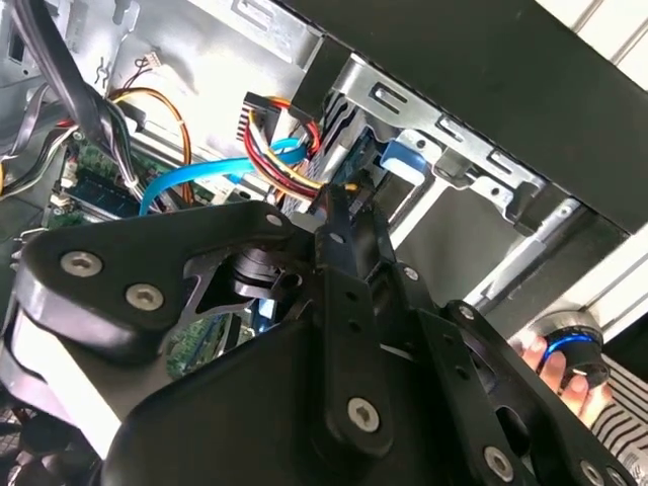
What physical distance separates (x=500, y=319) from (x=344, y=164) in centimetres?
9.1

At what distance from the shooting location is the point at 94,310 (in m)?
0.06

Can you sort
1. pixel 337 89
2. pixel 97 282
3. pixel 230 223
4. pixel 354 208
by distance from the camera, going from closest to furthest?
pixel 97 282
pixel 230 223
pixel 337 89
pixel 354 208

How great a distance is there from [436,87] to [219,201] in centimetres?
18.2

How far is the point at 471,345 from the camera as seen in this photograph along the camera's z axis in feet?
0.36

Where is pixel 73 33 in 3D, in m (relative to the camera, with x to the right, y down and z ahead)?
(-0.133, -0.111, 0.213)

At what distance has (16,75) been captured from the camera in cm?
20.0

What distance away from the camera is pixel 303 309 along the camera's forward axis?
0.315ft

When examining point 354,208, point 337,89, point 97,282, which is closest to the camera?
point 97,282

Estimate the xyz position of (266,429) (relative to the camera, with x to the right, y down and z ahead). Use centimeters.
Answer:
(-0.8, 2.9, 6.1)

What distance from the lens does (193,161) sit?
310 millimetres

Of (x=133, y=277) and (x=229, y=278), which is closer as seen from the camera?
(x=133, y=277)

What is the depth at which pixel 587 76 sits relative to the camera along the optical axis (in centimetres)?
11.7

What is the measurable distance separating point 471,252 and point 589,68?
113mm

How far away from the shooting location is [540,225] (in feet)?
0.48

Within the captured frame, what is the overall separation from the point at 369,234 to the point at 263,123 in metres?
0.07

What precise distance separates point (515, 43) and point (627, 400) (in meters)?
0.72

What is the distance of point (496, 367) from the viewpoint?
0.341 feet

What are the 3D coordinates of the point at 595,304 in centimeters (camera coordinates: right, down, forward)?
(26.9, 6.2, 39.1)

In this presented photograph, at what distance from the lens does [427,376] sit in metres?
0.08

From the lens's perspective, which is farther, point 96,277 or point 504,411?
point 504,411

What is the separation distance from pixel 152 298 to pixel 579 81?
0.423ft

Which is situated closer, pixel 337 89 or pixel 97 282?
pixel 97 282
